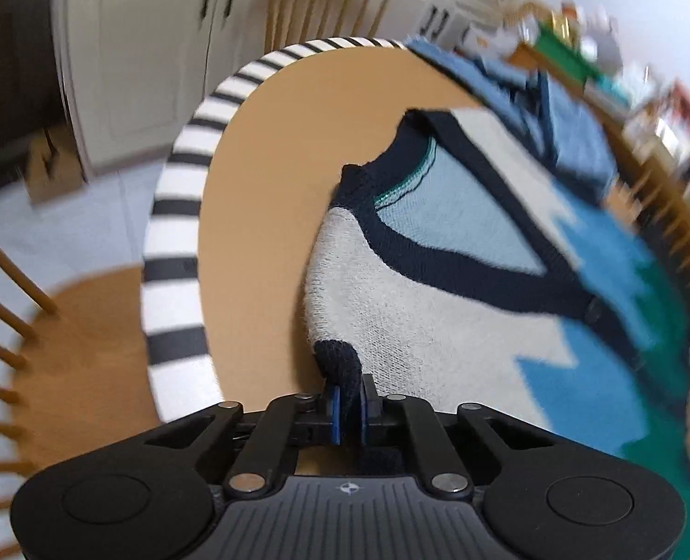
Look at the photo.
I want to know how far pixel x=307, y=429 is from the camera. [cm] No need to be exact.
~10 centimeters
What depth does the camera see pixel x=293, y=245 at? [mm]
~219 millimeters
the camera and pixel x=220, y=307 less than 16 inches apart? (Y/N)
Y
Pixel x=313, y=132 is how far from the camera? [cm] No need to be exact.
~28 centimeters
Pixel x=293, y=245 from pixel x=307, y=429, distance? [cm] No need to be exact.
~14 centimeters
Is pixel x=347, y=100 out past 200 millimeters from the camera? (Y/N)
Y
